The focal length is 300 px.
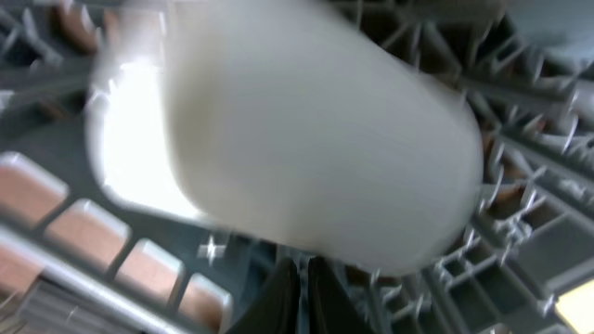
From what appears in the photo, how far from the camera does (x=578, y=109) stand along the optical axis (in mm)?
205

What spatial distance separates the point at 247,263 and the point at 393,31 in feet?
0.61

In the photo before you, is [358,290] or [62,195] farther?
[358,290]

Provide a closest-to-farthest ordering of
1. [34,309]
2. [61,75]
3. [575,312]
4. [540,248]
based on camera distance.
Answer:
[61,75] → [575,312] → [540,248] → [34,309]

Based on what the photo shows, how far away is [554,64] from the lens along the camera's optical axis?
0.19 metres

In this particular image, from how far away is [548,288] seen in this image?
0.732 ft

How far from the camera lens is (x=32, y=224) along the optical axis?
135 mm

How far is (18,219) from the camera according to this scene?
0.13 meters

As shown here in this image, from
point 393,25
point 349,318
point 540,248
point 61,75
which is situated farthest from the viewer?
point 540,248

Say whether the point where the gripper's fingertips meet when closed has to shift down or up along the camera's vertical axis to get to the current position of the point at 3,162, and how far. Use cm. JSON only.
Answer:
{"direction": "up", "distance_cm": 3.6}

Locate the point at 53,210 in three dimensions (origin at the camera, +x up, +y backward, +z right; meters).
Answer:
(-0.021, -0.146, -0.120)

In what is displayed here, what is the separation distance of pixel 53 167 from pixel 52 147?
14 millimetres

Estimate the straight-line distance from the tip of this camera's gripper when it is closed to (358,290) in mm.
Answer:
197

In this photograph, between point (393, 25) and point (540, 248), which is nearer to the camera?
point (393, 25)

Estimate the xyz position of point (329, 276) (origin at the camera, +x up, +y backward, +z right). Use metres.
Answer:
(-0.029, -0.079, 0.008)

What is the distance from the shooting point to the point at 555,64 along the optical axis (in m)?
0.19

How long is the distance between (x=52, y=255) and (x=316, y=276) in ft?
0.41

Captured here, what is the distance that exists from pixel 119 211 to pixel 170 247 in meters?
0.04

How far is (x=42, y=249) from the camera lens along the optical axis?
13.0cm

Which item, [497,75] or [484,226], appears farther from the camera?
[484,226]

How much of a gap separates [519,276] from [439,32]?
8.00 inches

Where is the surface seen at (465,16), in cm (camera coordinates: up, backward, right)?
(9.1, -17.8, 10.0)

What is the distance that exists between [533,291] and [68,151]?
0.33 m

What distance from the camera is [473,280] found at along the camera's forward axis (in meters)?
0.27

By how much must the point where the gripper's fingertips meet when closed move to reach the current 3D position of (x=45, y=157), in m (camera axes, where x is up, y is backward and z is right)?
(0.039, -0.064, -0.134)

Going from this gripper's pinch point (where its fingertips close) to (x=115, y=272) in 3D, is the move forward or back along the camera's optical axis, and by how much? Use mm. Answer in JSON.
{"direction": "forward", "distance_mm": 52}

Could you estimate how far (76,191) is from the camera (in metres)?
0.16
